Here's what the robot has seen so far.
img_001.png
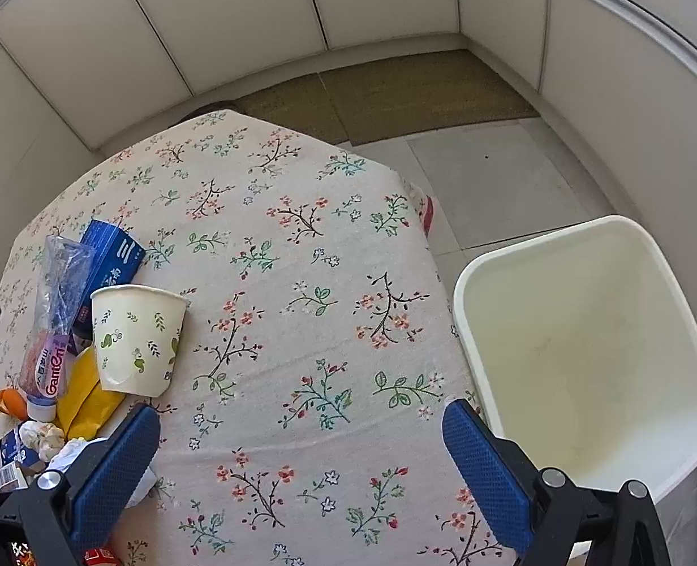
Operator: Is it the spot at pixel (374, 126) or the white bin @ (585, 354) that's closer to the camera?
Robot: The white bin @ (585, 354)
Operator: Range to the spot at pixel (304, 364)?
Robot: 23.0 centimeters
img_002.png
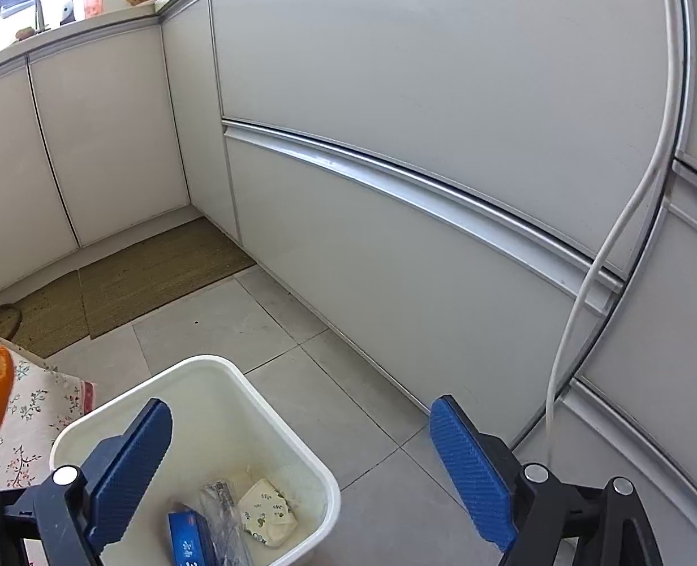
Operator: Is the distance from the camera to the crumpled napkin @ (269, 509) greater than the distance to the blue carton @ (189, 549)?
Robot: Yes
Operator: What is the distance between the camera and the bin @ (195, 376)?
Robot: 32.7 centimeters
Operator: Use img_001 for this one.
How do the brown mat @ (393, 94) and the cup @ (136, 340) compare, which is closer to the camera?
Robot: The cup
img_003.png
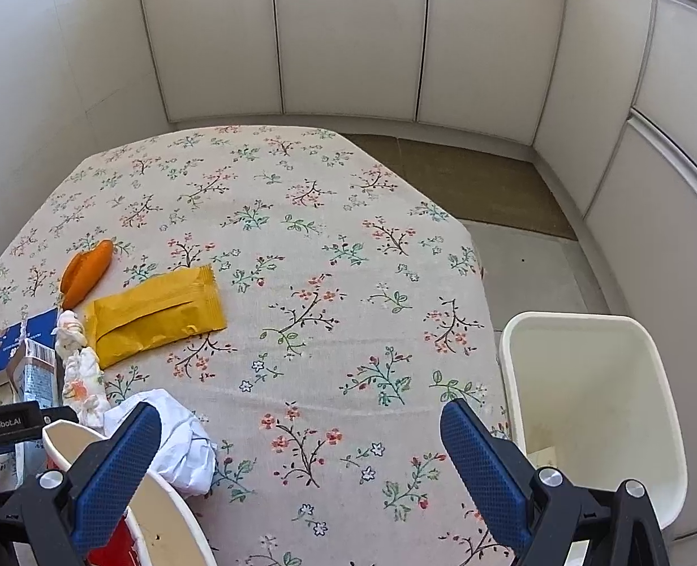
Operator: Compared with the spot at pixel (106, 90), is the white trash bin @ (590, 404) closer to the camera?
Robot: Yes
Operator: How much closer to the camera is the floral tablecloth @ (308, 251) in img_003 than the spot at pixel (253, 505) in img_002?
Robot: 7.3 centimeters
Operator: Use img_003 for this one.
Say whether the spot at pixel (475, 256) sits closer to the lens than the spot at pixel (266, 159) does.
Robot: Yes
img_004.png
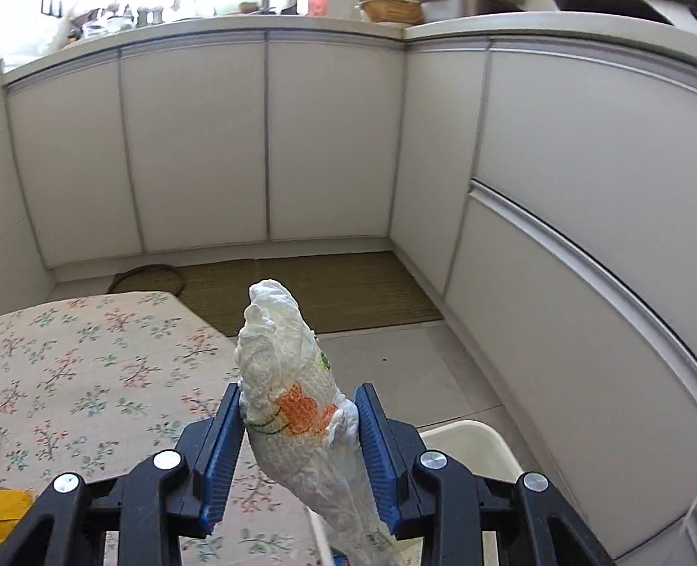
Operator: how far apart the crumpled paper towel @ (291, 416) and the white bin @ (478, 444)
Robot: 34.0 centimeters
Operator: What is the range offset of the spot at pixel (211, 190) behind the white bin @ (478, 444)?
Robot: 58.0 centimeters
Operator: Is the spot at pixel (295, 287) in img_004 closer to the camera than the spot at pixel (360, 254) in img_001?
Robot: No
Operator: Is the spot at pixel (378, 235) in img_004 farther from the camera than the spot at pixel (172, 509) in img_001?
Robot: Yes
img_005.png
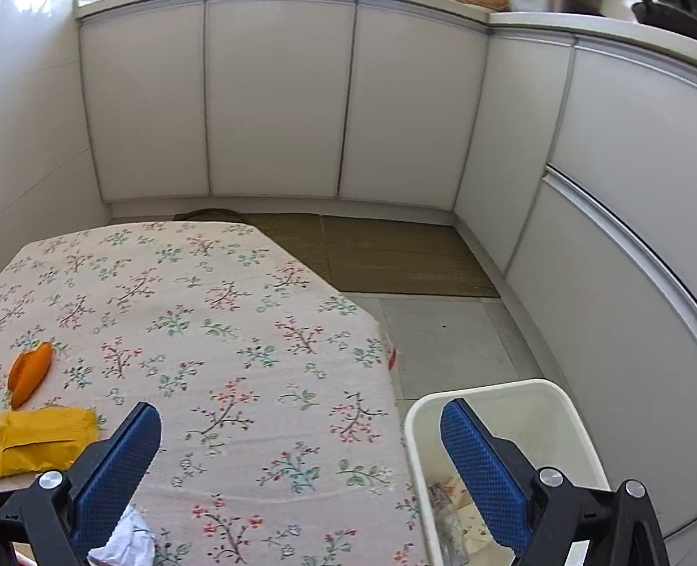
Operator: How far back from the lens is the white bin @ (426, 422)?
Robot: 32.6 centimeters
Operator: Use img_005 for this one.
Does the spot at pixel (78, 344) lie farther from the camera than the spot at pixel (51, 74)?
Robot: No
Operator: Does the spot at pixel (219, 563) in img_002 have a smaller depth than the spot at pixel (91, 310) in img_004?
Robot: Yes
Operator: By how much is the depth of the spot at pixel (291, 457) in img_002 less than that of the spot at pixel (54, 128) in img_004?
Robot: 37.0 centimeters
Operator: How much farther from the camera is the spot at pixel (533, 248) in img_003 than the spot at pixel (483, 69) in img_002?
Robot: 51.9 centimeters
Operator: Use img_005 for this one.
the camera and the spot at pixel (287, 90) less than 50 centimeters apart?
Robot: No
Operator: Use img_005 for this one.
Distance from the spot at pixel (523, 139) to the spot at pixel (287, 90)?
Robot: 63.0 centimeters
